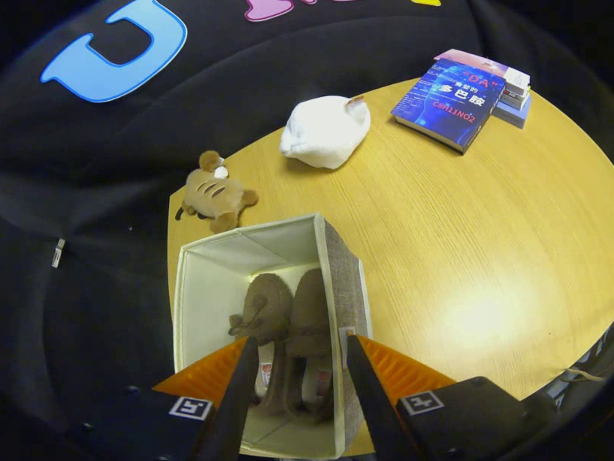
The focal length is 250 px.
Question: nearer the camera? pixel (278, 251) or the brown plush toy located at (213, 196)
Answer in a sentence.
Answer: Pixel (278, 251) and the brown plush toy located at (213, 196) differ in depth, and the closer of them is pixel (278, 251).

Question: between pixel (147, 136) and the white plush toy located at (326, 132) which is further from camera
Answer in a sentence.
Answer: From the camera's viewpoint, the farther of pixel (147, 136) and the white plush toy located at (326, 132) is pixel (147, 136).

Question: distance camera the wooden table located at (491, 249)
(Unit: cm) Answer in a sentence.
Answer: The distance from the camera to the wooden table located at (491, 249) comes out to 28.9 cm.

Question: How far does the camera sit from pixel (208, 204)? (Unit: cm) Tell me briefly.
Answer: Looking through the camera, pixel (208, 204) is about 48.3 cm away.

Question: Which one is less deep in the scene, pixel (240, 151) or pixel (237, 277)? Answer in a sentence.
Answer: In this photo, of pixel (240, 151) and pixel (237, 277), the one closer to the camera is pixel (237, 277).

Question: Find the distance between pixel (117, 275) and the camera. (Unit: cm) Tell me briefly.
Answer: Pixel (117, 275) lies at roughly 67.7 cm from the camera.

